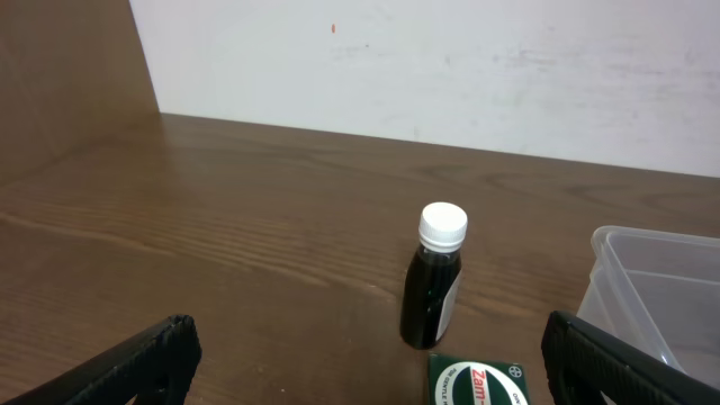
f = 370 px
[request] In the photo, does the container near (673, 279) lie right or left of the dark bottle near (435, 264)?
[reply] Right.
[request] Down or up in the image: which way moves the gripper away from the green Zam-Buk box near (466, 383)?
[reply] Up.
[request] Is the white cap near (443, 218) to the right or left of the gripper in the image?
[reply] Right.
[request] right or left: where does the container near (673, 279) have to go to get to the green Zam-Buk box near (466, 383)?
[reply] Left.
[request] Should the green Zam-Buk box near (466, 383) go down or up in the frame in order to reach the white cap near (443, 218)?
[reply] Up.
